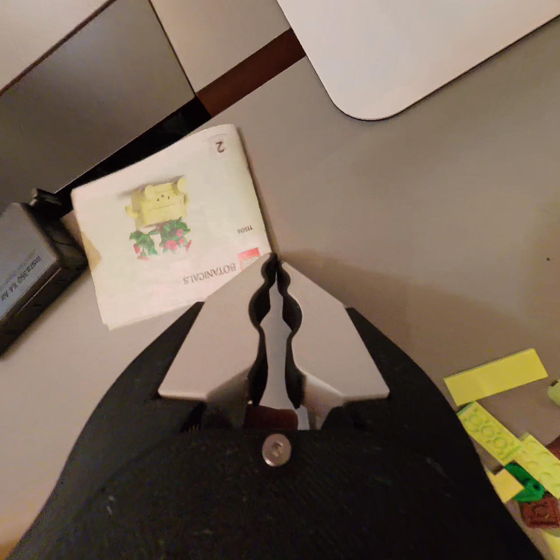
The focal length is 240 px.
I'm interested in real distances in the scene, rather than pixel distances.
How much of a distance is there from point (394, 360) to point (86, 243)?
0.219 metres

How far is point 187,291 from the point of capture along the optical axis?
0.171m

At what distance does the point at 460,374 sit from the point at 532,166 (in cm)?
12.0

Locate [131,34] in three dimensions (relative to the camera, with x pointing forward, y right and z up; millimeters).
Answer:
(175, -105, 173)

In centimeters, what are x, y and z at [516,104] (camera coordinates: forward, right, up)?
(13.3, 12.8, 9.5)

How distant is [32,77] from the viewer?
0.627 feet

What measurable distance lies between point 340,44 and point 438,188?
103 millimetres

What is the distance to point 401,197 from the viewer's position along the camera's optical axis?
14.5 cm

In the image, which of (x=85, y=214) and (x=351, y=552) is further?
(x=85, y=214)

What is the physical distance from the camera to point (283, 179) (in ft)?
0.518

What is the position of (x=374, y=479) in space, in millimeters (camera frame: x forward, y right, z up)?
(45, 18, -38)

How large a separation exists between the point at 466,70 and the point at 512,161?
0.182 feet

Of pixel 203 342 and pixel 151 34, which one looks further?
pixel 151 34

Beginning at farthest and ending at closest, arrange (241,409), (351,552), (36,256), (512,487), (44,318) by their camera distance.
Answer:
(44,318) → (36,256) → (512,487) → (241,409) → (351,552)

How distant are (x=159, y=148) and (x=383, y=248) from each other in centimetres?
17.0

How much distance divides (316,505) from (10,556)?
0.171ft

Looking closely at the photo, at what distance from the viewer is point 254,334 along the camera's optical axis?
0.082 meters

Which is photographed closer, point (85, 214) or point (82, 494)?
point (82, 494)

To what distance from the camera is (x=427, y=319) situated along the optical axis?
143mm

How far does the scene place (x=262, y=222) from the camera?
0.525ft

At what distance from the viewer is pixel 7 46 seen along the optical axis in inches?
7.67

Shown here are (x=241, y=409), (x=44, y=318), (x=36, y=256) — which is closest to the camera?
(x=241, y=409)

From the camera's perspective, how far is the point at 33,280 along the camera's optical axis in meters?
0.168
